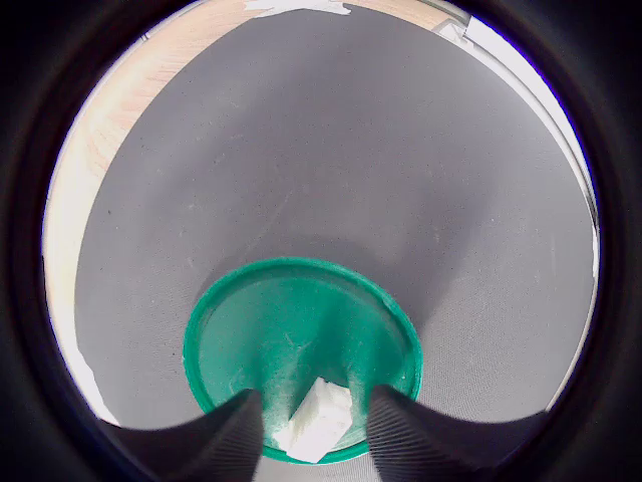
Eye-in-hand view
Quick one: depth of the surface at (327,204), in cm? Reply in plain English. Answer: 9.7 centimeters.
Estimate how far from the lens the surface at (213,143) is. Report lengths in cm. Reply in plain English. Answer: It's 10.2 centimeters away.
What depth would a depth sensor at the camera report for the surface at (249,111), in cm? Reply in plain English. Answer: Maybe 10.2 centimeters.
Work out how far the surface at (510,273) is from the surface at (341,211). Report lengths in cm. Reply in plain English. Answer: They're about 7.6 centimeters apart.
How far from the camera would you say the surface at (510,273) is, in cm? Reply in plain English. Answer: Depth: 9.1 centimeters.
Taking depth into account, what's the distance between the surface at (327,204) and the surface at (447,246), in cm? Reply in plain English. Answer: They're about 4.5 centimeters apart.
